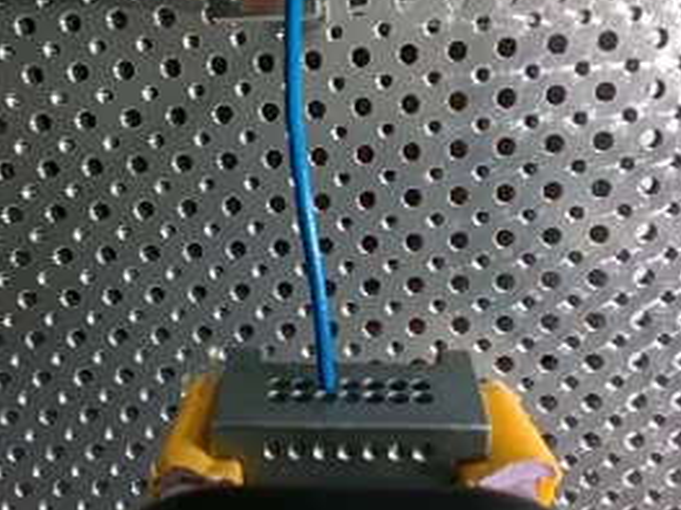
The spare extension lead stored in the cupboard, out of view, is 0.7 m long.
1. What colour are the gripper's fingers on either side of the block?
The fingers are yellow-orange.
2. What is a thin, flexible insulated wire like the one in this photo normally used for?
Carrying electricity or signals
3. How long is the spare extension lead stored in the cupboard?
0.7 m
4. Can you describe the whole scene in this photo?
A metal surface covered in round holes of two sizes fills the background. A thin blue cable runs down from the top edge into a dark grey block with rows of small holes, which sits between two yellow-orange gripper fingers at the bottom.
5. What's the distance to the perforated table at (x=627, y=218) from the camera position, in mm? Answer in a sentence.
It's roughly 339 mm from the lens.
